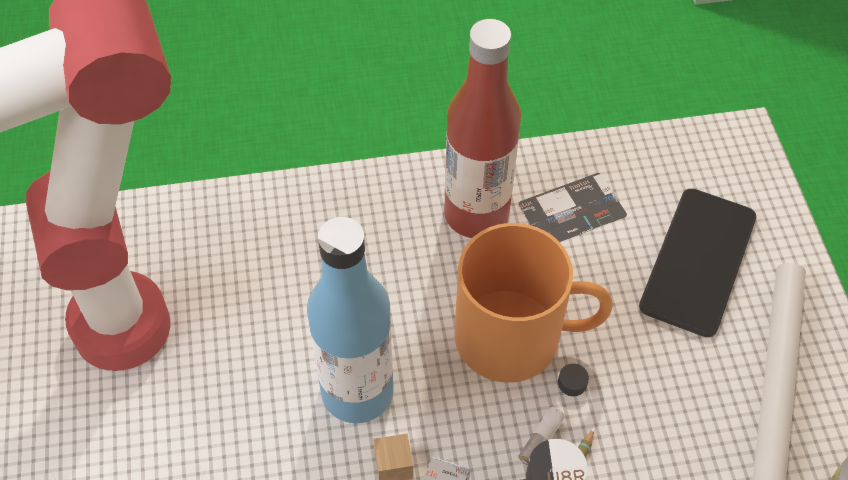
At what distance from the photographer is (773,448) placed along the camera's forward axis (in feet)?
2.840

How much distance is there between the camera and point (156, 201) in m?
1.022

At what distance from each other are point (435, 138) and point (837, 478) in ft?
4.215

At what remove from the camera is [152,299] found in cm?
92.5

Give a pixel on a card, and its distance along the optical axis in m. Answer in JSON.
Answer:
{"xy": [573, 208], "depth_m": 1.019}

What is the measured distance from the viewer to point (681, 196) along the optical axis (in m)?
1.019

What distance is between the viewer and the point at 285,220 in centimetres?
101.1

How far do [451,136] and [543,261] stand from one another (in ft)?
0.414

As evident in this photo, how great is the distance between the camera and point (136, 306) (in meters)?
0.904

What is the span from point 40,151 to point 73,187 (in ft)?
4.465

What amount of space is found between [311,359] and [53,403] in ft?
0.697

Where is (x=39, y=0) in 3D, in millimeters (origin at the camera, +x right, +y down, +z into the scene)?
(-770, -480, 2234)

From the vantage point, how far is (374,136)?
6.722 feet

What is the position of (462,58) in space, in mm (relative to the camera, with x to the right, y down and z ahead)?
(74, -351, 2154)

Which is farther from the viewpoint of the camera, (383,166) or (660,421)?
(383,166)

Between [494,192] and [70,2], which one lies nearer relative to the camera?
[70,2]

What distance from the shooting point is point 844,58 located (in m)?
2.158

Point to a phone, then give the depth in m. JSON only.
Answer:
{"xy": [698, 262], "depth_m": 0.979}
